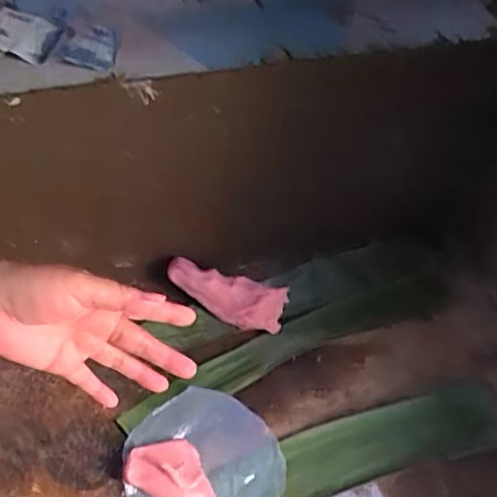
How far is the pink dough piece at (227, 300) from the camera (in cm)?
66.3
